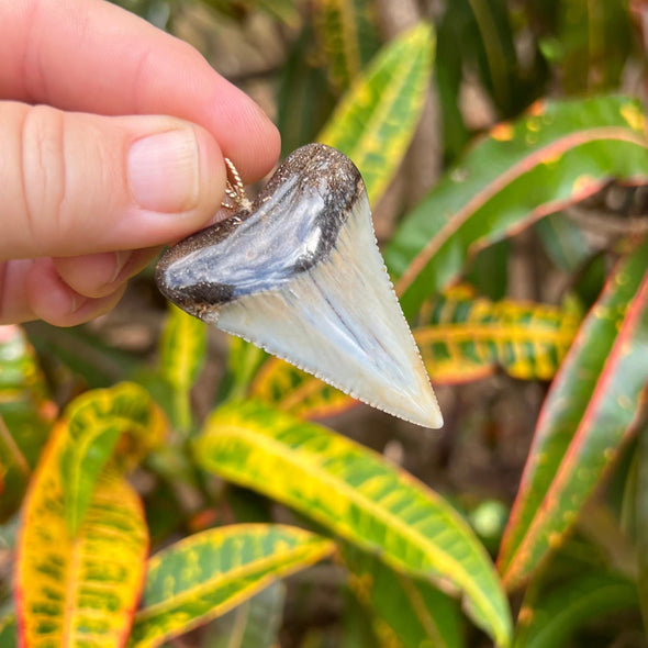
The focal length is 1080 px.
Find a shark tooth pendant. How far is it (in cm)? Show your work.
Pixel: (308, 285)
Opposite edges: (231, 194), (442, 419)
Apparent size = √((442 - 231)² + (419 - 194)²) = 308 px
Physical size ≈ 4.5 cm
Distance from the camera = focal length × physical size / apparent size = 1080 × 4.5 / 308 = 15.8 cm
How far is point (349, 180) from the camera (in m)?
0.161
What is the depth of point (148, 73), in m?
0.197
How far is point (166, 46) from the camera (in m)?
0.198
